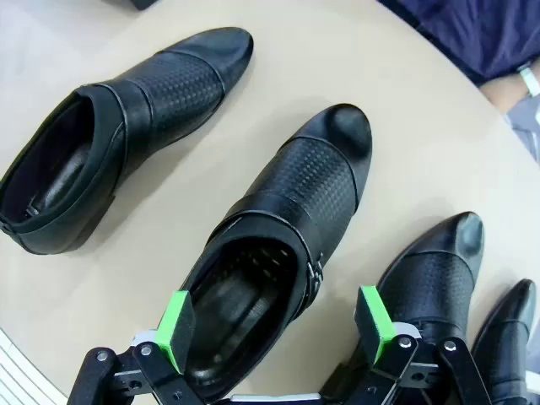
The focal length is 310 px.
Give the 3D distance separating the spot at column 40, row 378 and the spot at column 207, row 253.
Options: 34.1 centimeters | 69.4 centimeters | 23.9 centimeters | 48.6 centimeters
23.9 centimeters

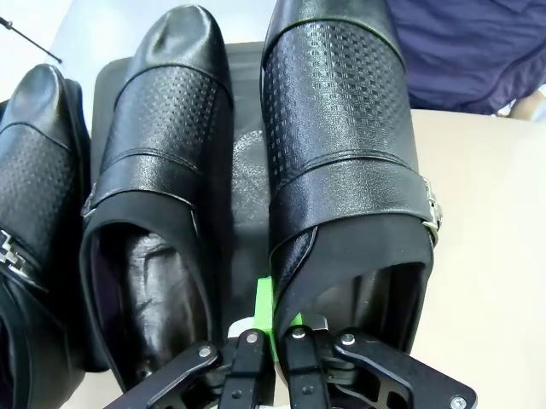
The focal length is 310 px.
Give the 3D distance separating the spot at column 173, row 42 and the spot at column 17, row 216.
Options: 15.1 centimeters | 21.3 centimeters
15.1 centimeters

